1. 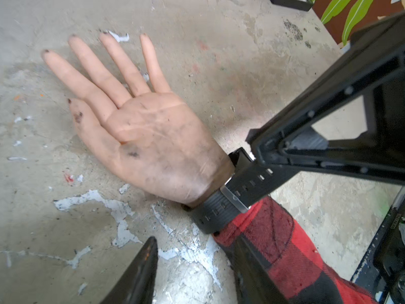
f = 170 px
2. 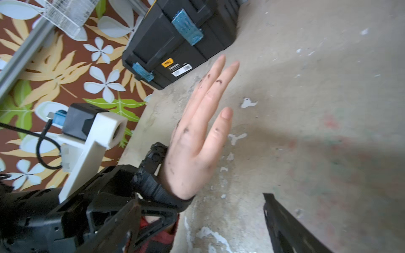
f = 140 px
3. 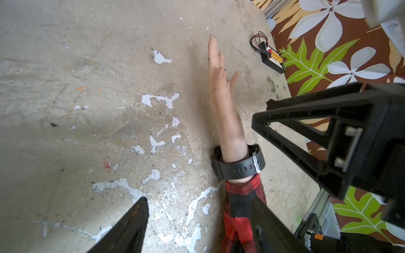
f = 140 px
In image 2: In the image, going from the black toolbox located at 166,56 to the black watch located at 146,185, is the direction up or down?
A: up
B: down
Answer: B
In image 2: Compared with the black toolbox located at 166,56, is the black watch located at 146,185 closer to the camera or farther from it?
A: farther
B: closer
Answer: B
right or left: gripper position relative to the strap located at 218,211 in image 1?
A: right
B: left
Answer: B
